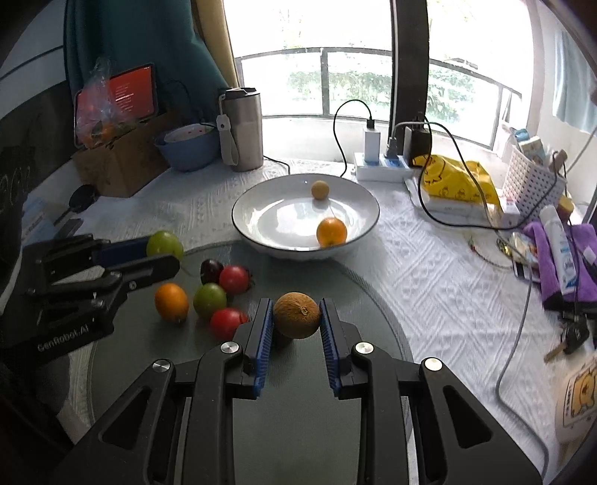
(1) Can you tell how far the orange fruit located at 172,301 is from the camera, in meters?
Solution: Roughly 0.175 m
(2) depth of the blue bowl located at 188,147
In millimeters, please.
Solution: Roughly 394 mm
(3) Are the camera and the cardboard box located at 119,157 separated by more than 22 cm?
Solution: Yep
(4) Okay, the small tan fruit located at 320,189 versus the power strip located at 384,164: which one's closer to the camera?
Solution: The small tan fruit
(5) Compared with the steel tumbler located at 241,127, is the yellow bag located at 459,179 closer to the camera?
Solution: Yep
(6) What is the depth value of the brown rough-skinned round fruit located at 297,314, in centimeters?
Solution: Roughly 10.7 cm
